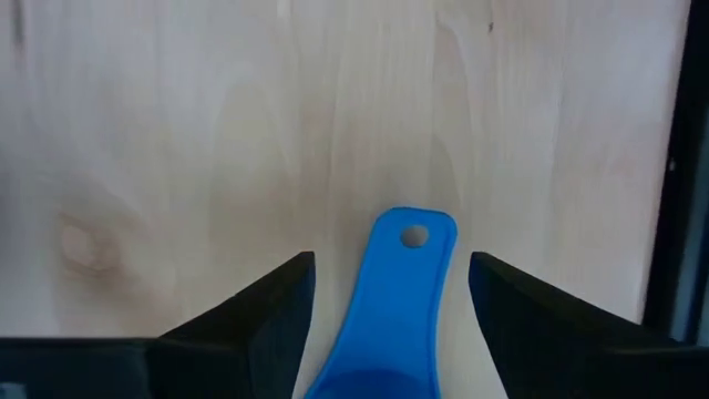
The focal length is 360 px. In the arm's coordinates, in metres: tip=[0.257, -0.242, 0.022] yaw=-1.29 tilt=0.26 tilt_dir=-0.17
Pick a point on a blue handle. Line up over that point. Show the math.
Blue handle: at (412, 236)
Where the gripper would land: (377, 247)
Error right in the image ≈ 0.014 m
Error up in the image ≈ 0.003 m
Image right, in the arm's axes = (cos(yaw), sin(yaw)) = (cos(-1.29), sin(-1.29)) = (0.277, -0.961)
Image up, in the arm's axes = (-sin(yaw), cos(yaw)) = (0.961, 0.277)
Move = error right × image right + error up × image up = 0.014 × (0.277, -0.961) + 0.003 × (0.961, 0.277) = (0.007, -0.013) m
Target = tip + move = (0.257, -0.242) + (0.007, -0.013) = (0.264, -0.255) m
Length of the move = √(0.007² + (-0.013)²) = 0.015 m
Lined up before moving (within 0.02 m)? 0.015 < 0.02, so yes
